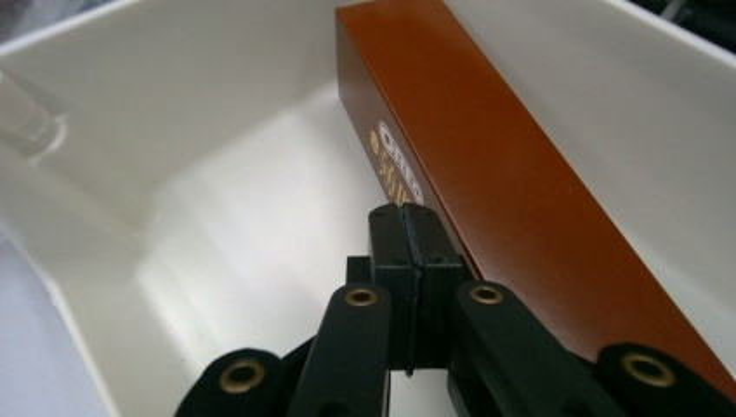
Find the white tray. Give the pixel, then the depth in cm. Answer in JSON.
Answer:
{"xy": [200, 131], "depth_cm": 17.8}

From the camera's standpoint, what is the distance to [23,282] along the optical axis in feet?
0.532

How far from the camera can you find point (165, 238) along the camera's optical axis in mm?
170

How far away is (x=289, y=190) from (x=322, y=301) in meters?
0.057

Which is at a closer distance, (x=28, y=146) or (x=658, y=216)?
(x=28, y=146)

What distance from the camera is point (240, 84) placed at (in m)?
0.176

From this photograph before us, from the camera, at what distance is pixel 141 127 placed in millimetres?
156

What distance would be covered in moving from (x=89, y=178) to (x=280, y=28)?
100 mm

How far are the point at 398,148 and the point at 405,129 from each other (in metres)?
0.010

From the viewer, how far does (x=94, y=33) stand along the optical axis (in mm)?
125

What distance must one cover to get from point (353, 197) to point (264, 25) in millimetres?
86

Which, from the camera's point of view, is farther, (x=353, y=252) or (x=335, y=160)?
(x=335, y=160)

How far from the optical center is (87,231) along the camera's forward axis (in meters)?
0.140

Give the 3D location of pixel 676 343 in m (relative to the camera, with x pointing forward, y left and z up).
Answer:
(0.082, -0.067, -0.029)

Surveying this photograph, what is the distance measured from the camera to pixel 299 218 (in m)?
0.177

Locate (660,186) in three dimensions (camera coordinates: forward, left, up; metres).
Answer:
(0.154, -0.120, 0.009)

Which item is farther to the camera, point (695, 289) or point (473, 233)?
point (695, 289)

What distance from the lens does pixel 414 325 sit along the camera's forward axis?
3.04 inches
